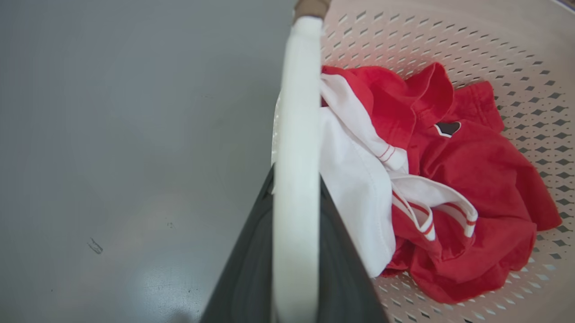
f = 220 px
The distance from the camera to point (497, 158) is 196 millimetres.
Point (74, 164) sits 272 millimetres from the camera.
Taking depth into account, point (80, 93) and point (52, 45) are 76 millimetres apart.
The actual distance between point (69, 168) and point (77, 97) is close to 95 millimetres.
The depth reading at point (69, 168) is 272 millimetres.
